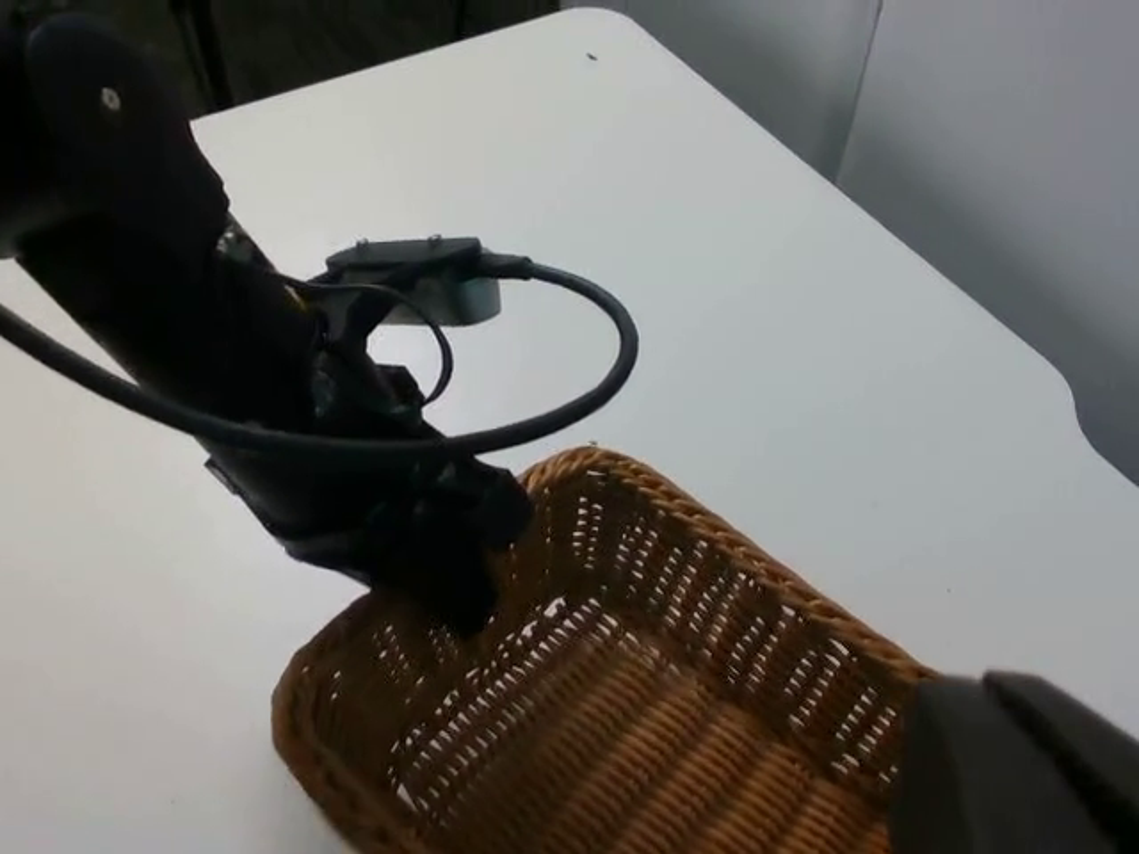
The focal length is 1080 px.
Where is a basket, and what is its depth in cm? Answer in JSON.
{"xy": [662, 694], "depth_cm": 48.3}
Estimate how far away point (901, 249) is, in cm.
69.9
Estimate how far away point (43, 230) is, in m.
0.30
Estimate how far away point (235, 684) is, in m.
0.48
